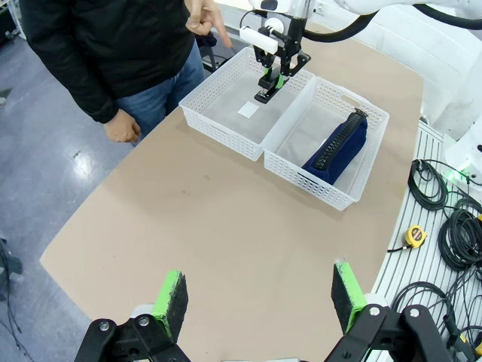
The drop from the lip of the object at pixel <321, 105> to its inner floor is 72 millimetres.
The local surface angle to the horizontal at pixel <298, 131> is 2 degrees.
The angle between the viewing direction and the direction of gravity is 30 degrees.
